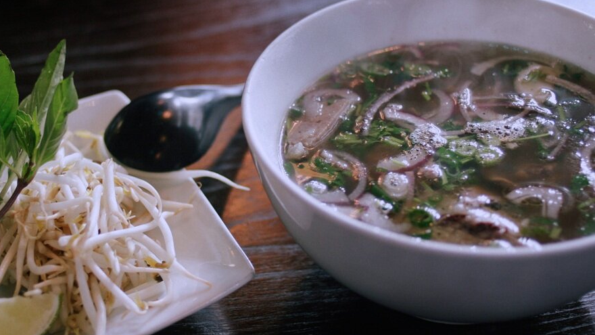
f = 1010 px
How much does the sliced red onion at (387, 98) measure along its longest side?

4.6 cm

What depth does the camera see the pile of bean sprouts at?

44.5 cm

